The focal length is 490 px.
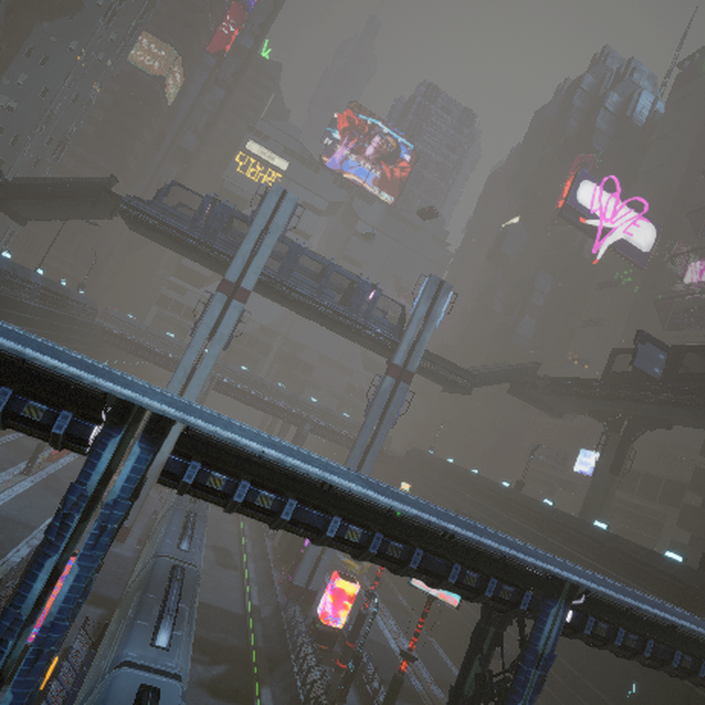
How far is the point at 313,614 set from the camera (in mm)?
35448

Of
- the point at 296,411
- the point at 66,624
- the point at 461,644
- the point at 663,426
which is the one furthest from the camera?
the point at 296,411

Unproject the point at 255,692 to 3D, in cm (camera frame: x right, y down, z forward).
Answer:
(-490, 1753, 2541)

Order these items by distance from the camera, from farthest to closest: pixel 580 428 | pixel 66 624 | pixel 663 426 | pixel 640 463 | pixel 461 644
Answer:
pixel 580 428
pixel 640 463
pixel 461 644
pixel 663 426
pixel 66 624

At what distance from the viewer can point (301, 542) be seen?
43.1m

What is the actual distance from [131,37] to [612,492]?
75065mm

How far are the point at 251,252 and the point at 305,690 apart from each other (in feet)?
92.3

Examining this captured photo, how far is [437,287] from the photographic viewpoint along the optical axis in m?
39.5

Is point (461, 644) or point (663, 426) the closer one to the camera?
point (663, 426)

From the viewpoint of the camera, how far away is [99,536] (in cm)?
1209

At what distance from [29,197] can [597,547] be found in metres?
44.2

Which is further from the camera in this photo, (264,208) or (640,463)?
(640,463)

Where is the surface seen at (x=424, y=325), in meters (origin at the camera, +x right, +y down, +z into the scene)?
(6.02, -2.14, 39.40)

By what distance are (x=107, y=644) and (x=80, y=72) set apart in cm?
6033

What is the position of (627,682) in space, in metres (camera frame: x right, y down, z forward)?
(14.48, 17.31, 24.58)

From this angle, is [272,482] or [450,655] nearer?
[272,482]

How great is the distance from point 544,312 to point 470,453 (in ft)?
83.8

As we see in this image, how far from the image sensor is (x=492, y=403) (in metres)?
76.7

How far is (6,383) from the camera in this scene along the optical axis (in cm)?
1224

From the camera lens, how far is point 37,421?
39.5 feet

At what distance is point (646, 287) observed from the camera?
190 ft

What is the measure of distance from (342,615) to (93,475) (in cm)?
3114

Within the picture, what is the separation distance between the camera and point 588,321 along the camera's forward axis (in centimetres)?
6591
